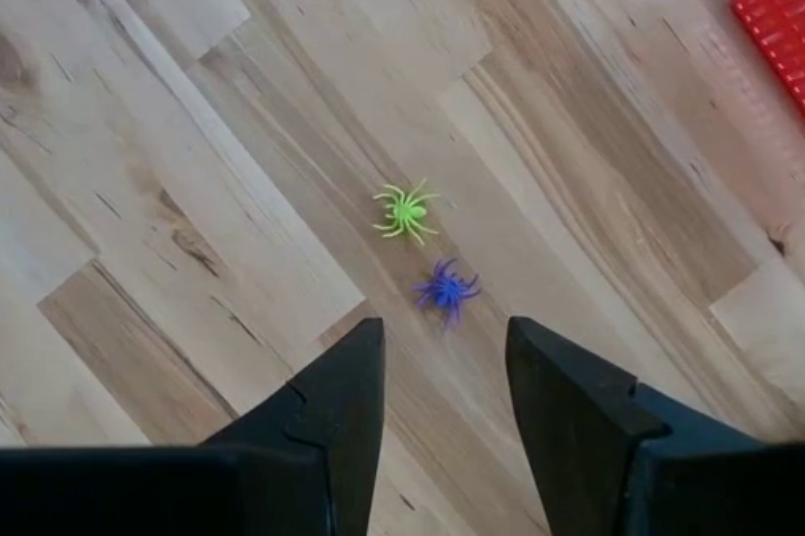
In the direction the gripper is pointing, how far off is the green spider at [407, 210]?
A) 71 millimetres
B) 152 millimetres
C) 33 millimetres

B

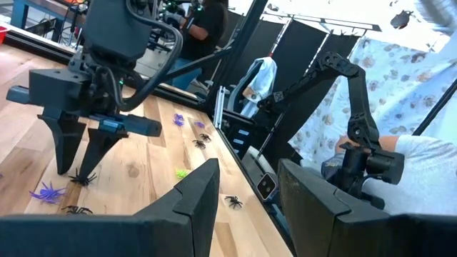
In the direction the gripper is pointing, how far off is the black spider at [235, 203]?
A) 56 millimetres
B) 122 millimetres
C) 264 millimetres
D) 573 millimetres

C

